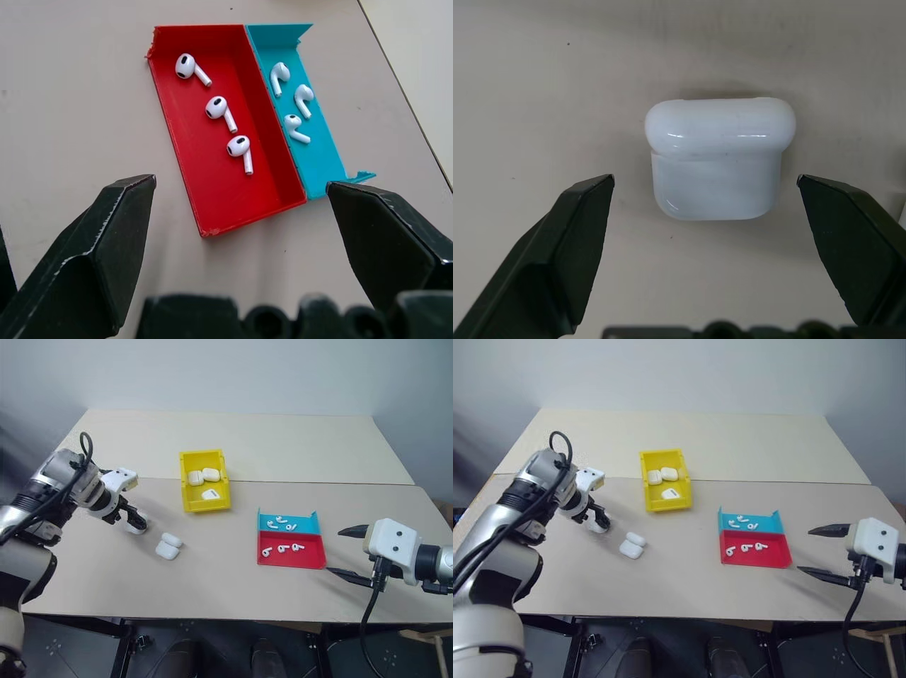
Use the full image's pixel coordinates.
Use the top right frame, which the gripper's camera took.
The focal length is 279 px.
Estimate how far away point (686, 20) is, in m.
0.10
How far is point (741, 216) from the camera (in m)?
0.10
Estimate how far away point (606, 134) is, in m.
0.11
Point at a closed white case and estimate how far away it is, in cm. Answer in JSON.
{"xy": [719, 159], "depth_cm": 9.4}
